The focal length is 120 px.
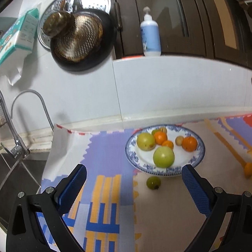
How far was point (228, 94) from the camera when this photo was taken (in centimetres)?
34.4

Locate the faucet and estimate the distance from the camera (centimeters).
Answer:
[44, 105], 30.3 centimeters

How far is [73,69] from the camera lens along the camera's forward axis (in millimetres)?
325

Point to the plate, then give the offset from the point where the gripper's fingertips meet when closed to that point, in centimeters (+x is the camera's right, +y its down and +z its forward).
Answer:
[197, 159], offset (15.9, 3.6, 10.6)

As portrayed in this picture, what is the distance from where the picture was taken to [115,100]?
391 mm

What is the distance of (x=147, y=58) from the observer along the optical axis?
32.1cm

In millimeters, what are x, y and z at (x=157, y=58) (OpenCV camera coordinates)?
(96, -210, 319)

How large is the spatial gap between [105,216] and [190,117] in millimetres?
401

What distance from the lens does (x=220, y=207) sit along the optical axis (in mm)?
40

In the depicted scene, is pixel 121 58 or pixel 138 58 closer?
pixel 138 58

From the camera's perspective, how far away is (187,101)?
379 millimetres

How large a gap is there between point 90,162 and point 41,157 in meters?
0.27

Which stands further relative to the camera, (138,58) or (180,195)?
(138,58)

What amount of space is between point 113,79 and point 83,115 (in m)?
0.17

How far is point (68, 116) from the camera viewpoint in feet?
1.39

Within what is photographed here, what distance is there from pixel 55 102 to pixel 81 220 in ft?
1.32

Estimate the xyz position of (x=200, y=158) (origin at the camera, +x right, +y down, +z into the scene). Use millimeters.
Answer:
(176, 75, 233)

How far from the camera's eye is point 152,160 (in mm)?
275

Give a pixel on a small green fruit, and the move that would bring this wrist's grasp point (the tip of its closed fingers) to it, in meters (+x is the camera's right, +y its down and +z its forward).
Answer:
[154,182], offset (0.042, 0.065, 0.071)

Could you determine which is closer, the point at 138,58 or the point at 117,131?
the point at 138,58
